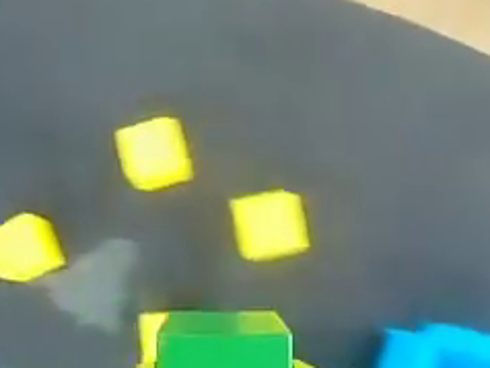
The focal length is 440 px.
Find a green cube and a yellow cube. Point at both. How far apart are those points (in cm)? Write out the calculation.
Green cube: at (223, 362), depth ~ 10.0 cm
Yellow cube: at (270, 223), depth ~ 22.4 cm
Difference across the image ~ 3.6 cm
Depth difference = 22.4 - 10.0 = 12.4 cm
Distance = sqrt(difference across the image**2 + depth difference**2) = sqrt(3.6**2 + 12.4**2) = 12.9 cm
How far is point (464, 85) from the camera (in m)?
0.272
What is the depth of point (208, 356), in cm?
10.0
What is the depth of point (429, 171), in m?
0.260
